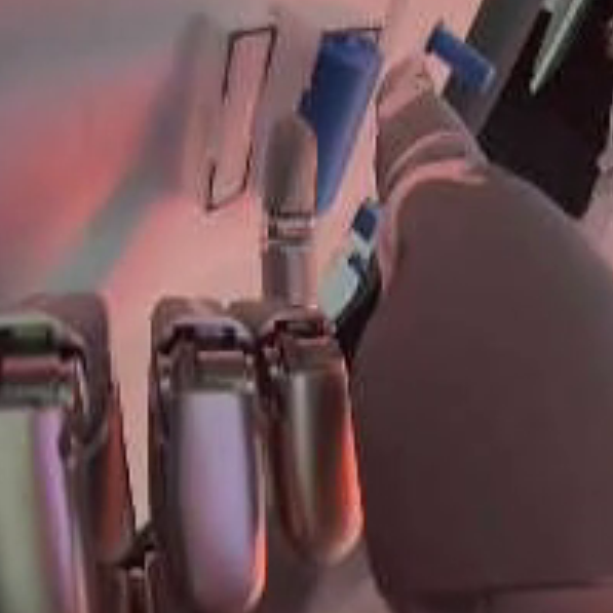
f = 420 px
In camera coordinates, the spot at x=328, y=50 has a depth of 12.3 cm.
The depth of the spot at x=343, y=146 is 14.7 cm.
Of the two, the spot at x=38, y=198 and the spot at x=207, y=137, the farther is the spot at x=207, y=137.
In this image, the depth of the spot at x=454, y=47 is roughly 20.9 cm.
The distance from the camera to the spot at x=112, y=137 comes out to 10.5 cm.
